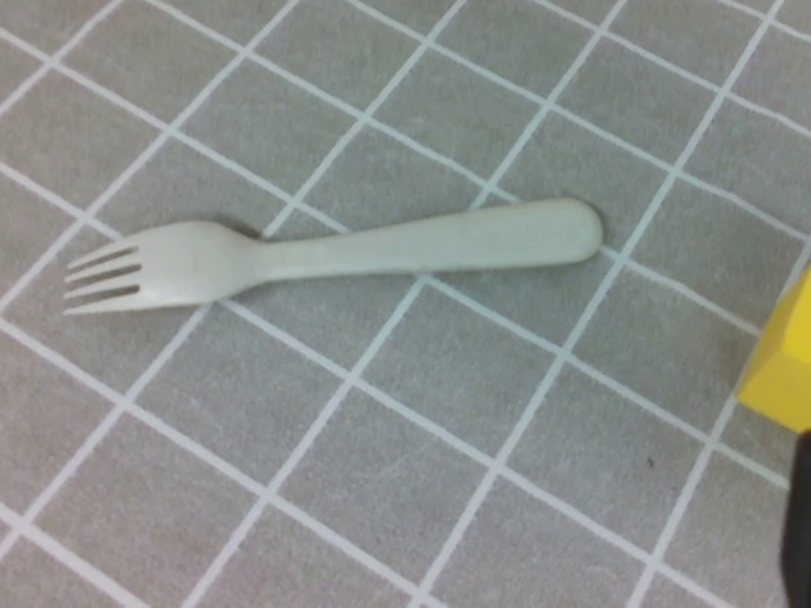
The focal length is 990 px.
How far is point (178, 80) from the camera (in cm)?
32.0
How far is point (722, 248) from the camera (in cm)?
30.8
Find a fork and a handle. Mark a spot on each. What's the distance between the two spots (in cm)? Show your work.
Fork: at (185, 264), depth ≈ 27.6 cm
Handle: at (555, 232), depth ≈ 29.7 cm
Gap in the image plane ≈ 10.5 cm
Depth gap = 29.7 - 27.6 = 2.1 cm
Straight-line distance = √(gap in the image plane² + depth gap²) = √(10.5² + 2.1²) = 10.7 cm
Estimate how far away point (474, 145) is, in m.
0.32
